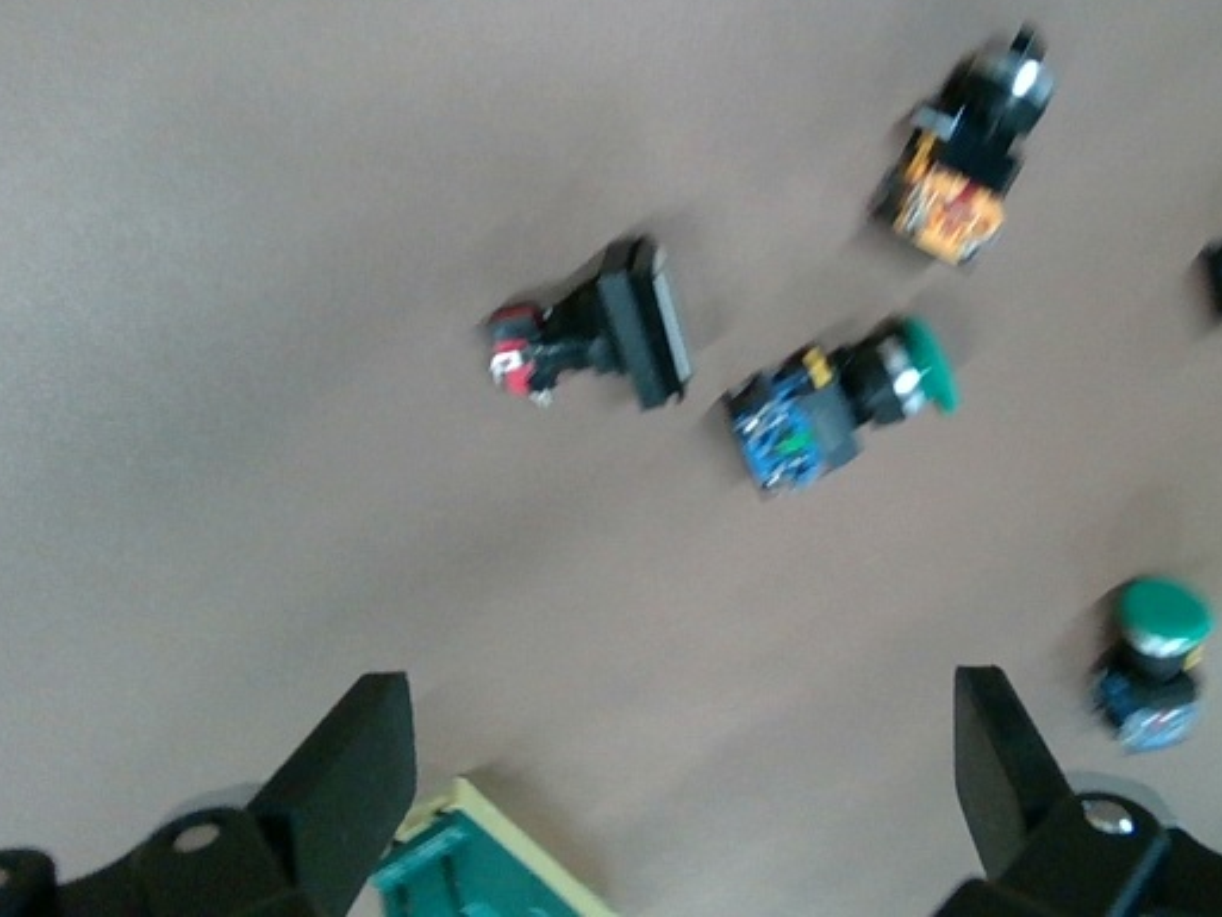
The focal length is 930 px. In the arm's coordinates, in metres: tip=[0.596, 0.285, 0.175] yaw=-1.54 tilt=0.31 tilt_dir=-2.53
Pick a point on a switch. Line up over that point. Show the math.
Switch: at (806, 422)
Where the gripper would land: (628, 372)
Error right in the picture ≈ 0.060 m
Error up in the picture ≈ -0.026 m
Picture right, in the arm's axes = (cos(yaw), sin(yaw)) = (cos(-1.54), sin(-1.54)) = (0.031, -1.000)
Picture up, in the arm's axes = (-sin(yaw), cos(yaw)) = (1.000, 0.031)
Move = error right × picture right + error up × picture up = 0.060 × (0.031, -1.000) + (-0.026) × (1.000, 0.031) = (-0.024, -0.061) m
New position = tip + move = (0.596, 0.285) + (-0.024, -0.061) = (0.572, 0.224) m
Length of the move = √((-0.024)² + (-0.061)²) = 0.066 m
Lined up already (within 0.02 m)? 0.066 ≥ 0.02, so no
